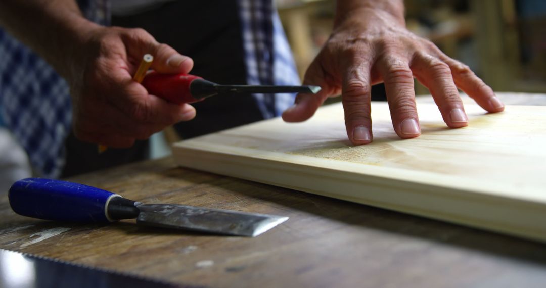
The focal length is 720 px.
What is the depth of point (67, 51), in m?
0.863
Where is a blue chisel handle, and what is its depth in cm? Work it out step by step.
Location: (60, 200)
Edges: (7, 194), (119, 196)
Apparent size = √((119 - 7)² + (196 - 194)²) = 112 px
Physical size ≈ 9.9 cm
Distance from the camera = focal length × physical size / apparent size = 720 × 9.9 / 112 = 63.6 cm
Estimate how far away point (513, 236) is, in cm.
53.2
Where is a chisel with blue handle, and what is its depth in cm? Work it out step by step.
Location: (125, 208)
Edges: (7, 195), (287, 219)
Apparent size = √((287 - 7)² + (219 - 195)²) = 281 px
Physical size ≈ 24.5 cm
Distance from the camera = focal length × physical size / apparent size = 720 × 24.5 / 281 = 62.8 cm
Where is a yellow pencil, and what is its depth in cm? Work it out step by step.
Location: (136, 79)
Edges: (99, 153), (149, 54)
Apparent size = √((149 - 99)² + (153 - 54)²) = 111 px
Physical size ≈ 12.0 cm
Distance from the camera = focal length × physical size / apparent size = 720 × 12.0 / 111 = 77.8 cm
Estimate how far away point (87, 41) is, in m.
0.830
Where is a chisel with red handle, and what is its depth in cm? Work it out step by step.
Location: (206, 88)
Edges: (142, 83), (319, 89)
Apparent size = √((319 - 142)² + (89 - 83)²) = 177 px
Physical size ≈ 19.0 cm
Distance from the camera = focal length × physical size / apparent size = 720 × 19.0 / 177 = 77.3 cm
